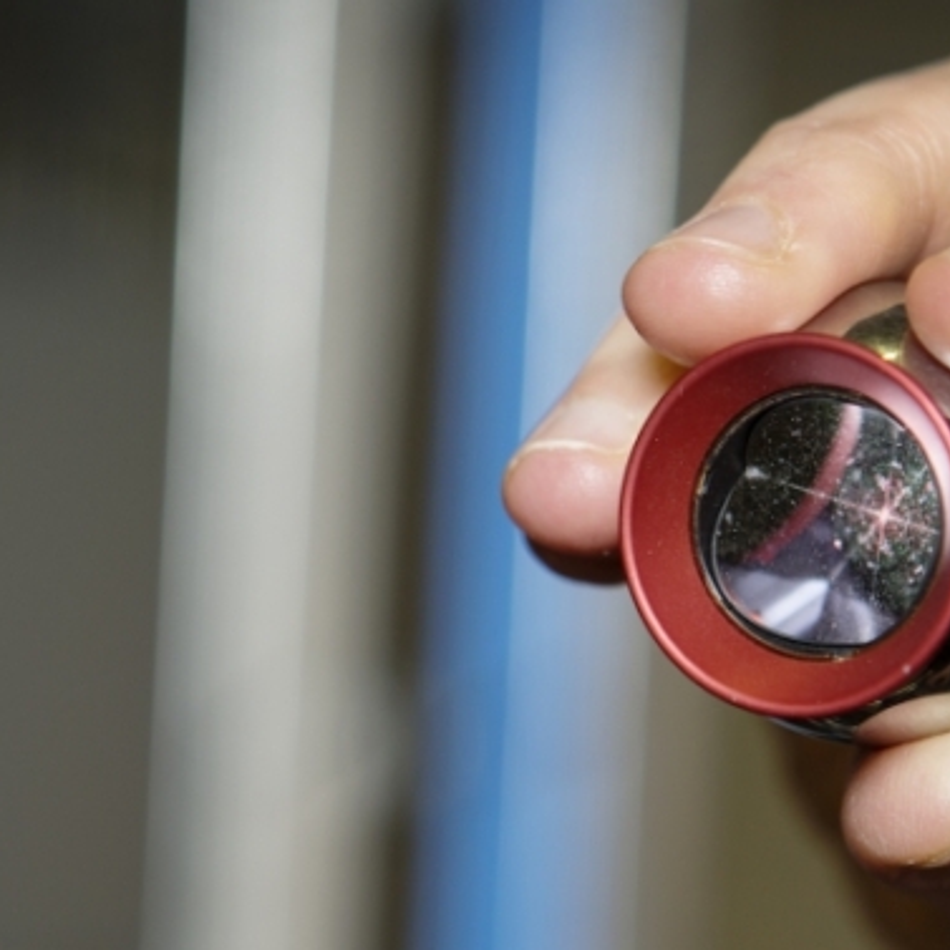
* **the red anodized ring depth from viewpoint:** 8.2 inches.
